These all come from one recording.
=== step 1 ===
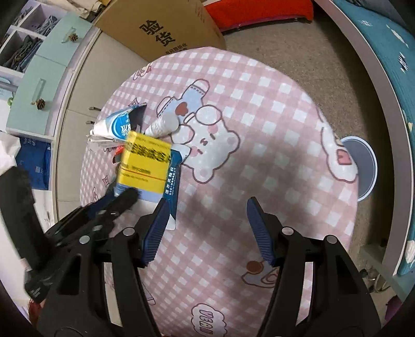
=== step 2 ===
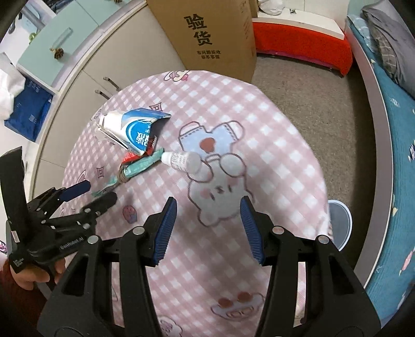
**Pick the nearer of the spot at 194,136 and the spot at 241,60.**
spot at 194,136

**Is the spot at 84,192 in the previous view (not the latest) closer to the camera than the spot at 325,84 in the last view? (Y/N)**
Y

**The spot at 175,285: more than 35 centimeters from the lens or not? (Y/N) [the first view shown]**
N

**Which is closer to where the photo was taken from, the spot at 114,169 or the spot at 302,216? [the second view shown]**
spot at 302,216

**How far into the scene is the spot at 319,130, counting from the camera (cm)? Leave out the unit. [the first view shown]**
12.3

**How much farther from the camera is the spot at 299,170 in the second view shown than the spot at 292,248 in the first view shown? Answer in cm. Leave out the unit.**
9.8

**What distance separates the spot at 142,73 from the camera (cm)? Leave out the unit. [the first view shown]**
26.3

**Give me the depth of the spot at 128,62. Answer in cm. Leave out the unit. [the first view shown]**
75.7

